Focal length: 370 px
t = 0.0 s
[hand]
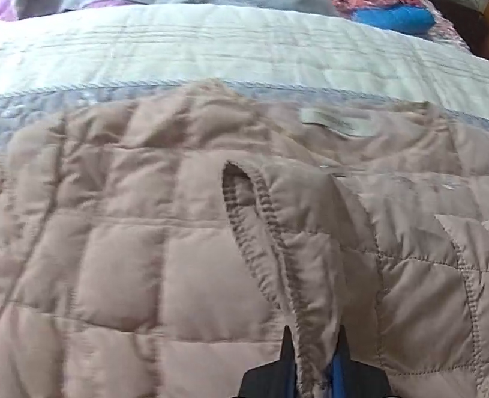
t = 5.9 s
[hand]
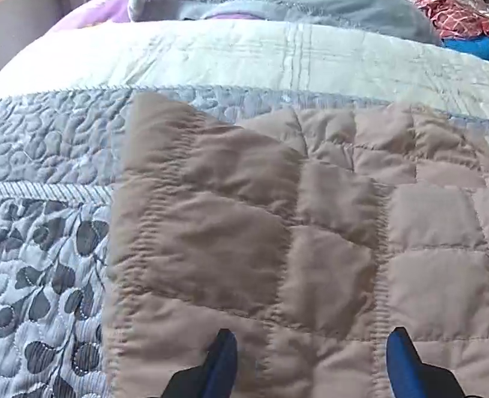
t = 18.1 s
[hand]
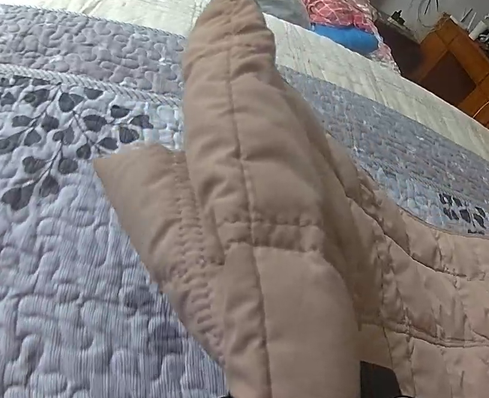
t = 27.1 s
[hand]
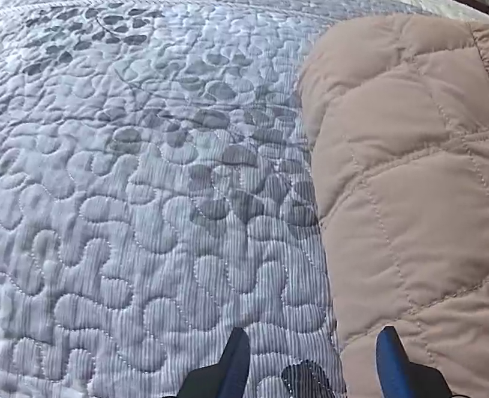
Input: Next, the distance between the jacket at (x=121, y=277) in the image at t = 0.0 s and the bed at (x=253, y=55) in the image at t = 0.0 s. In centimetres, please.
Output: approx. 27.9 centimetres
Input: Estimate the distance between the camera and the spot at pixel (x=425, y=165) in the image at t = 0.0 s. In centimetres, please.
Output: approx. 25.2 centimetres
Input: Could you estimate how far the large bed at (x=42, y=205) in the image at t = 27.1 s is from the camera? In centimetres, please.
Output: approx. 21.3 centimetres
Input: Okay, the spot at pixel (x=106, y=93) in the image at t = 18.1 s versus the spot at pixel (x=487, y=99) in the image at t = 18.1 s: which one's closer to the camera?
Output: the spot at pixel (x=106, y=93) in the image at t = 18.1 s
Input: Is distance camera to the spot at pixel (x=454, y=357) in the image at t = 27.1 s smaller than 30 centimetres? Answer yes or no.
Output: yes
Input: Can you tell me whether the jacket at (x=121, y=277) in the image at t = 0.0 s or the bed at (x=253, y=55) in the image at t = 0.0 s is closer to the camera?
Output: the jacket
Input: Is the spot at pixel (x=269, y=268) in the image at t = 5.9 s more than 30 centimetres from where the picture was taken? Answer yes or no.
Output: no
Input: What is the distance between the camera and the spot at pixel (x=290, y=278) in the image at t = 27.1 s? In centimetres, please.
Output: approx. 20.0 centimetres
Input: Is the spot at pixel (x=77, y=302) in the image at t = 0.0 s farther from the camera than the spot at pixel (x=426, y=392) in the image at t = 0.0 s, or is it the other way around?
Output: the spot at pixel (x=77, y=302) in the image at t = 0.0 s
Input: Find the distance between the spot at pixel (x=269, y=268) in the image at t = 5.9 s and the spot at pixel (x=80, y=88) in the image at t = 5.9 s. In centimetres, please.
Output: approx. 34.5 centimetres
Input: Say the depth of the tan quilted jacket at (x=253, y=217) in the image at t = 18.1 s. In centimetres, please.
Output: approx. 10.4 centimetres
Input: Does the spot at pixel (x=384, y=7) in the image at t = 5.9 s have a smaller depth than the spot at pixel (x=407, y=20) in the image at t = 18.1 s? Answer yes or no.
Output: yes
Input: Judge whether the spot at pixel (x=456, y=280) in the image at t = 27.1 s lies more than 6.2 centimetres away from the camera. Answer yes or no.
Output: yes
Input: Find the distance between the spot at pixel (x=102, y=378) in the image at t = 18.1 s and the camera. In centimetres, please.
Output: approx. 21.0 centimetres
